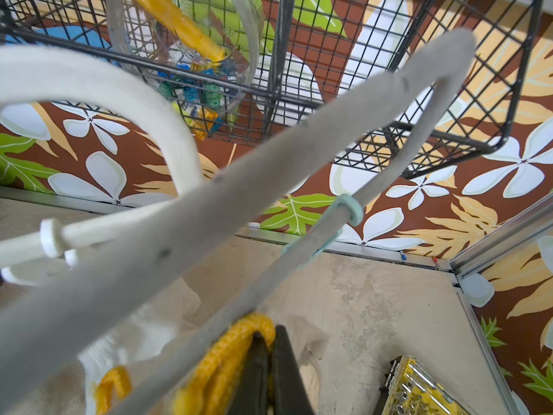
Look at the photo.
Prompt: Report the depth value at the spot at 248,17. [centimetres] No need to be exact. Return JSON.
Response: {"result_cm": 12}

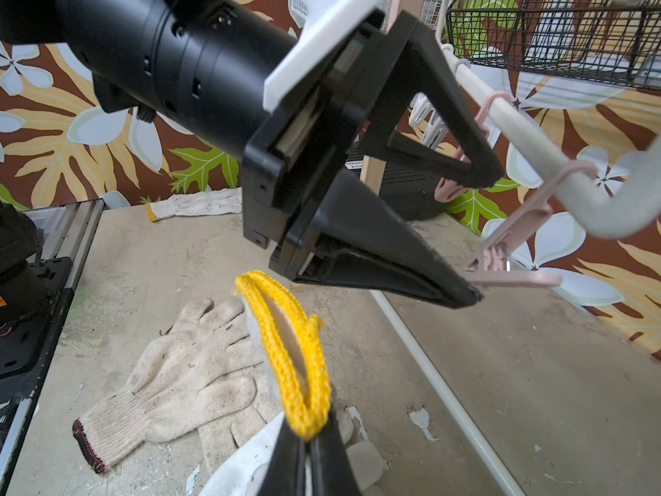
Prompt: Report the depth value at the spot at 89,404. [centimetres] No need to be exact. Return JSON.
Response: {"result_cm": 28}

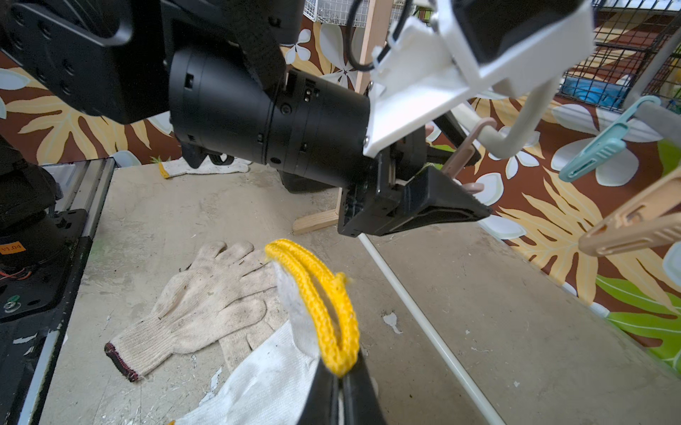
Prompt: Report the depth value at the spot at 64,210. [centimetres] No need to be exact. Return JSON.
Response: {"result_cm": 43}

